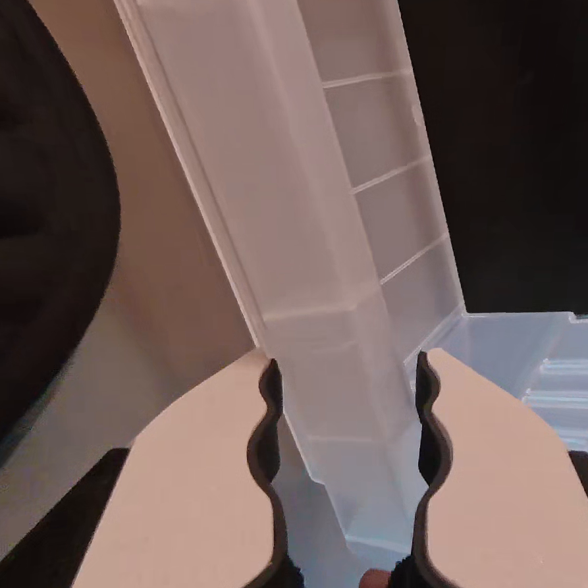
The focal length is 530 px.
**how far past the spot at pixel (334,47) is the spot at pixel (459,199), depth-wise
In mm, please. Reply in plain English.**
It's 36 mm farther away.

**What's the distance to the spot at pixel (79,563) from the camera position? In mm, please. Reply in plain English.**
Looks like 70 mm.

**What's the as-the-crow-flies distance from the spot at pixel (334,47) to the spot at pixel (500,468)? In mm, please. Reply in plain English.**
I get 157 mm.

**please estimate depth for the spot at pixel (500,468)
In mm, please. Reply in plain English.**
About 82 mm.

